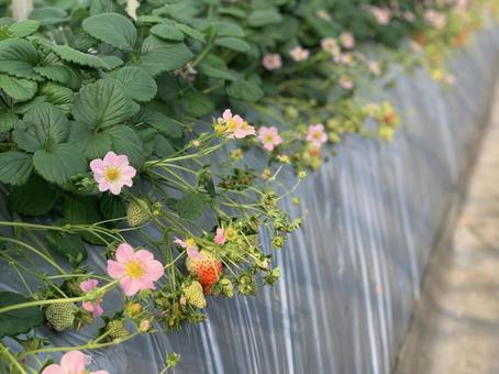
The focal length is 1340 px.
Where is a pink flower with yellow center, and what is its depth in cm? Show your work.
Pixel: (134, 270)
Endpoints: (108, 260), (159, 277)
Apparent size = √((159 - 108)² + (277 - 260)²) = 54 px
Real size ≈ 3.5 cm
Depth = focal length × real size / apparent size = 1340 × 3.5 / 54 = 86.9 cm
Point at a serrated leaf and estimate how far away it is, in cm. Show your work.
Pixel: (102, 103)
Endpoints: (73, 109), (130, 100)
Apparent size = √((130 - 73)² + (109 - 100)²) = 58 px
Real size ≈ 4.2 cm
Depth = focal length × real size / apparent size = 1340 × 4.2 / 58 = 97.0 cm
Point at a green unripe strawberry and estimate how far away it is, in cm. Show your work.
Pixel: (61, 315)
Endpoints: (46, 319), (76, 309)
Apparent size = √((76 - 46)² + (319 - 309)²) = 32 px
Real size ≈ 2.1 cm
Depth = focal length × real size / apparent size = 1340 × 2.1 / 32 = 87.9 cm
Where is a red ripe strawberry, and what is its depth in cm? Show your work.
Pixel: (204, 268)
Endpoints: (197, 257), (213, 282)
Apparent size = √((213 - 197)² + (282 - 257)²) = 30 px
Real size ≈ 2.1 cm
Depth = focal length × real size / apparent size = 1340 × 2.1 / 30 = 93.8 cm
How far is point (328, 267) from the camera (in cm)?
127.7
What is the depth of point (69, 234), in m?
0.97
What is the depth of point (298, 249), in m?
1.21
